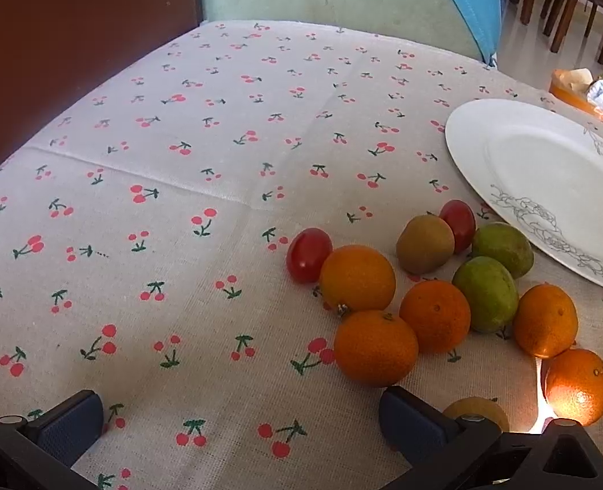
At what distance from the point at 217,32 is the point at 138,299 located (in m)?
0.334

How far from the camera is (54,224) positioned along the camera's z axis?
0.652 feet

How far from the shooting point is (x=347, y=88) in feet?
1.060

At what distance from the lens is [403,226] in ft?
0.725

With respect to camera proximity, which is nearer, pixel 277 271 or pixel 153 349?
pixel 153 349

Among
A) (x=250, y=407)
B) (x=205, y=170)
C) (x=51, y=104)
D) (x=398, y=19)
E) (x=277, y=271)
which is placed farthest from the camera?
(x=398, y=19)

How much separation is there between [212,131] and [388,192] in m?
0.116

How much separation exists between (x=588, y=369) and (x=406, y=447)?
0.092 meters

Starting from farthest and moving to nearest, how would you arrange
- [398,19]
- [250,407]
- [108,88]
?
[398,19]
[108,88]
[250,407]

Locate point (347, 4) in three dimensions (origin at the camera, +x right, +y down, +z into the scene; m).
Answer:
(0.055, -0.250, 0.392)

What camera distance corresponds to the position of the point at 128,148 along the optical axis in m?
0.245

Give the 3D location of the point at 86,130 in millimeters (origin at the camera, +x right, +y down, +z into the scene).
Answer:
(-142, -81, 257)

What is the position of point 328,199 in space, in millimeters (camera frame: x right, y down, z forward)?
(15, -24, 227)

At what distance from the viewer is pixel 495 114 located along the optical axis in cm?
30.5

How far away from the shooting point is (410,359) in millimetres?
146

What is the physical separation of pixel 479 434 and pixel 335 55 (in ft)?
1.188

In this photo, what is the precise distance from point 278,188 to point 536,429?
172 mm

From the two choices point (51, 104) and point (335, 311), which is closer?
point (335, 311)

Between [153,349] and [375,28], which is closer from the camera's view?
[153,349]

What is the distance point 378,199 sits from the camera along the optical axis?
0.765 ft

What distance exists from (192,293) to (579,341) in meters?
0.188

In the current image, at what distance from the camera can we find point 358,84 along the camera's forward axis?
0.330m

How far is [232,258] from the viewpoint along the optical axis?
0.194 m
